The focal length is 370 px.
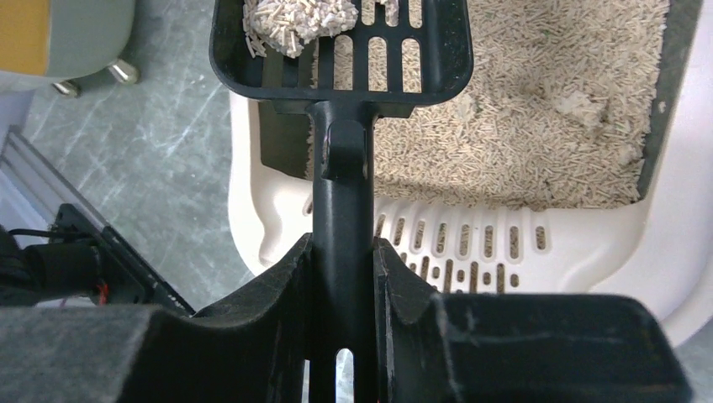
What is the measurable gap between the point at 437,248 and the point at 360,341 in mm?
91

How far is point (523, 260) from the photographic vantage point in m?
0.174

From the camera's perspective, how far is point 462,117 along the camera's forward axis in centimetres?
24.5

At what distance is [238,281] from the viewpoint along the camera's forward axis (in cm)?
34.7

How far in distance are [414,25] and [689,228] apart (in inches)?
5.58

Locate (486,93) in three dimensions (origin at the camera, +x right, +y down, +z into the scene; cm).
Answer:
(8.2, -7.1, 24.2)

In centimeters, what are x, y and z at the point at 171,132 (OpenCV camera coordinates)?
(-20.9, -7.3, 39.4)

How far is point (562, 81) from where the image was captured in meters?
0.222

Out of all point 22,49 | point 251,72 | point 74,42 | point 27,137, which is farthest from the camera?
point 27,137

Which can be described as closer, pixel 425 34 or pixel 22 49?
pixel 425 34

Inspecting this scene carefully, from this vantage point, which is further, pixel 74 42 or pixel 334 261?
pixel 74 42

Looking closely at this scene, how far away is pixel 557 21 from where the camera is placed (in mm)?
225

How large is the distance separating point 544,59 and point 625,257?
0.457ft

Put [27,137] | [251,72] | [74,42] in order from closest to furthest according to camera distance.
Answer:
1. [251,72]
2. [74,42]
3. [27,137]

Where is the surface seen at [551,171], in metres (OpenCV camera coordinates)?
(0.115, -0.017, 0.223)

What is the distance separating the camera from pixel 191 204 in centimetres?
37.8

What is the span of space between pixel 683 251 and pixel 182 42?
17.63 inches

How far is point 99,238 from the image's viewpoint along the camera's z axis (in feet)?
1.424

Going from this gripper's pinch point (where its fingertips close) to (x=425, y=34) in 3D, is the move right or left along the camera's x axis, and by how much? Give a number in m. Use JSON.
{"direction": "right", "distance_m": 0.034}

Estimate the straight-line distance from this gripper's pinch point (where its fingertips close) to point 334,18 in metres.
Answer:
0.098

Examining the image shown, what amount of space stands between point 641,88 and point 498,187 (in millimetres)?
94

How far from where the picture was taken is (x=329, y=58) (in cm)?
15.8

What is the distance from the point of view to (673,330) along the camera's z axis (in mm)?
149

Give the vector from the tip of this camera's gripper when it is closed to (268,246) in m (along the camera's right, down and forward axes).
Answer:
(-0.053, 0.010, 0.078)

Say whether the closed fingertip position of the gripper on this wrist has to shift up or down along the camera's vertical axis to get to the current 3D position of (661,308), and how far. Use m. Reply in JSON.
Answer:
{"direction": "down", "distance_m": 0.024}

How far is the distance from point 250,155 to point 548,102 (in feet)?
0.623

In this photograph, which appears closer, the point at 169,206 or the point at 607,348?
the point at 607,348
